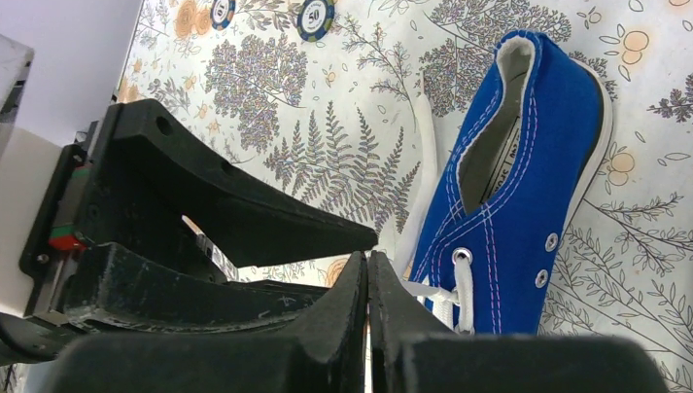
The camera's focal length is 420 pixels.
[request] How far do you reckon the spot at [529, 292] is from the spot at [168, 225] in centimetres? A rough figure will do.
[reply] 16 cm.
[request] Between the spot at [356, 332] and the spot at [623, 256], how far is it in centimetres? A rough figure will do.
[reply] 18 cm.
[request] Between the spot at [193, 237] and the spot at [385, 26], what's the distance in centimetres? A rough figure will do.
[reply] 20 cm.
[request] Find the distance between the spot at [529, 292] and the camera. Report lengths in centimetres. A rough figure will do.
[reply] 18 cm.
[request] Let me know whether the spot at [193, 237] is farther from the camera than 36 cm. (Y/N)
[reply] N.
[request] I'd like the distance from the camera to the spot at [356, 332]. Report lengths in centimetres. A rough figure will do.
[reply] 8 cm.
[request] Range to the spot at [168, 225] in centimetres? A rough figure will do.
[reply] 18 cm.
